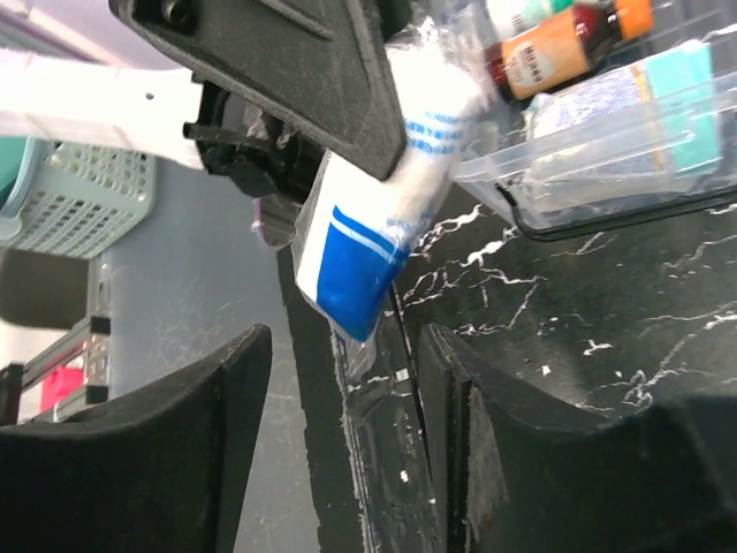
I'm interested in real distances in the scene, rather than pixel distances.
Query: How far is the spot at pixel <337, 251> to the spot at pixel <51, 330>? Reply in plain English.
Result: roughly 1.171 metres
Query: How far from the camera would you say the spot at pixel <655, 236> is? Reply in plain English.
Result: It's about 0.275 metres away.
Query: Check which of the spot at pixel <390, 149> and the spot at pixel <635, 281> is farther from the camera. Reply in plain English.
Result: The spot at pixel <635, 281> is more distant.
